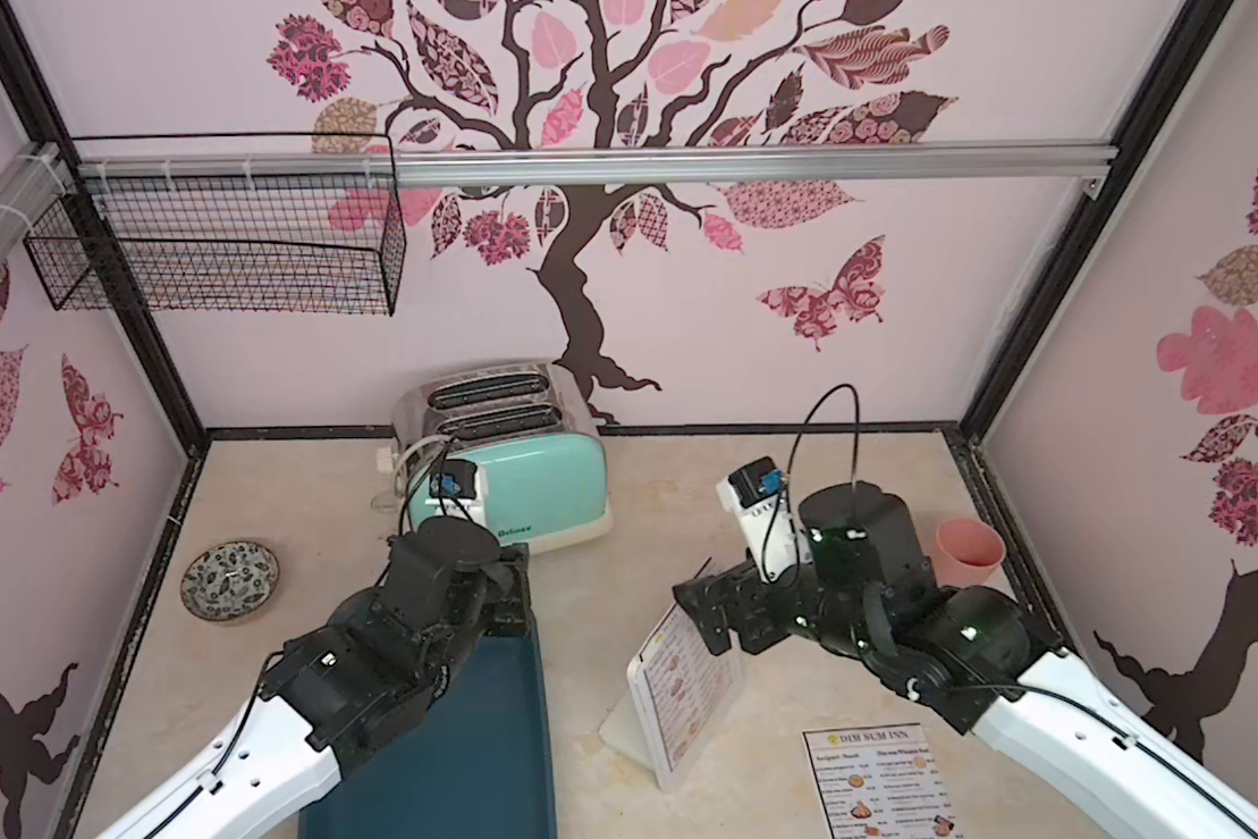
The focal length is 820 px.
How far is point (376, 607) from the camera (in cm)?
54.3
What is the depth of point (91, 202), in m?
0.942
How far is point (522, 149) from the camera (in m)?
0.949
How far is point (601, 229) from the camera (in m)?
1.041
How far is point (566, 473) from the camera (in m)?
1.010
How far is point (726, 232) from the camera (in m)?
1.052
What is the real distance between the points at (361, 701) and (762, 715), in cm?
58.5
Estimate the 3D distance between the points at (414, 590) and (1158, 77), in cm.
95.4
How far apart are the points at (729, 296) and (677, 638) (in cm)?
53.3
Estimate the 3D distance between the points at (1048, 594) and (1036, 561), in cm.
5.2
